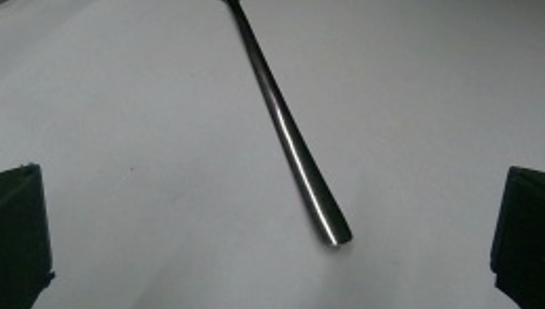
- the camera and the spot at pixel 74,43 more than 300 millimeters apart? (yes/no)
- No.
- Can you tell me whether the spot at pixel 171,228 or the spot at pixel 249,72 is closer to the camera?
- The spot at pixel 171,228.
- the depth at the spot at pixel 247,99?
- 180 millimeters.
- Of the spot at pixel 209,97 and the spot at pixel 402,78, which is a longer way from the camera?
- The spot at pixel 402,78.
